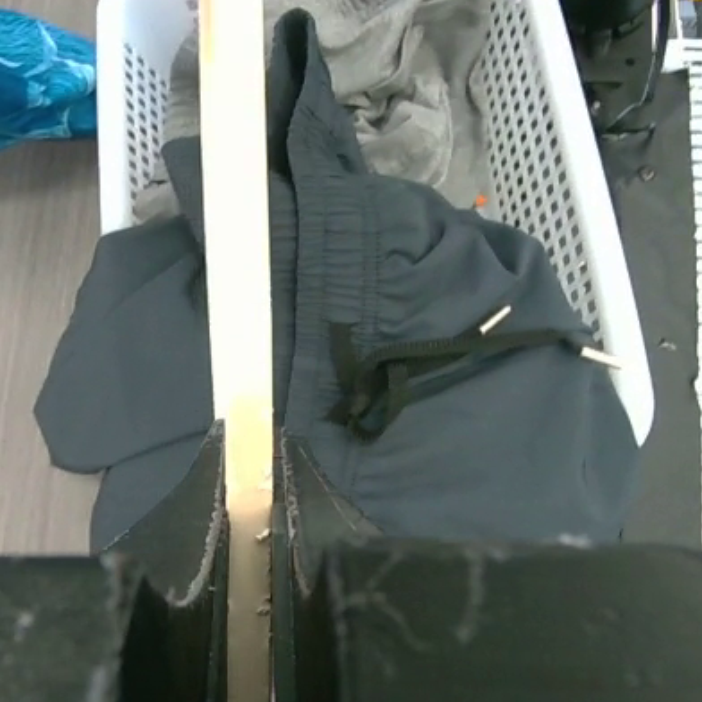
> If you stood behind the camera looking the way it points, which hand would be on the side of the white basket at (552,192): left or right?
Right
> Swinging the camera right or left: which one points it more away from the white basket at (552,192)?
Left
